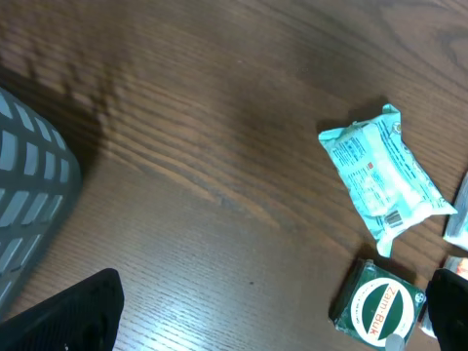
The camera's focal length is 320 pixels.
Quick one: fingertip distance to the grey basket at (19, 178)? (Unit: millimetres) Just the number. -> 169
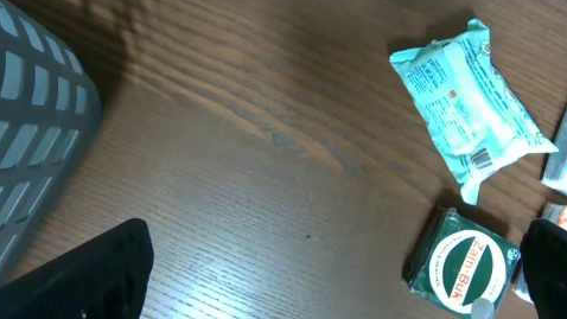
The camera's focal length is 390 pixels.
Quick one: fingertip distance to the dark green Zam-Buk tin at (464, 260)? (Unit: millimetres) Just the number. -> 210
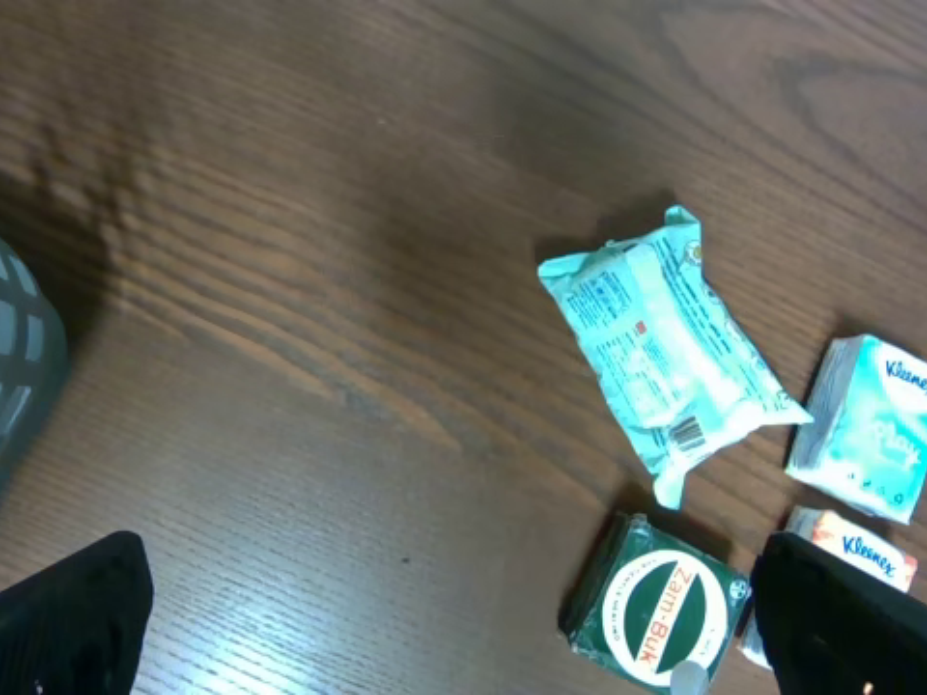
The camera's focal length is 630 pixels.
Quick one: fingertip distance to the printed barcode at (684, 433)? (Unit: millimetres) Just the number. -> 206
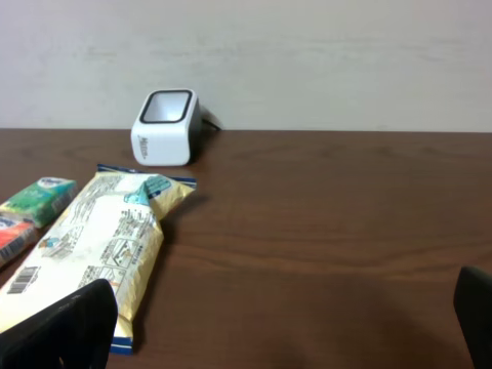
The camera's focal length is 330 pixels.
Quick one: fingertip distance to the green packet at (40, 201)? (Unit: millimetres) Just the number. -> 405
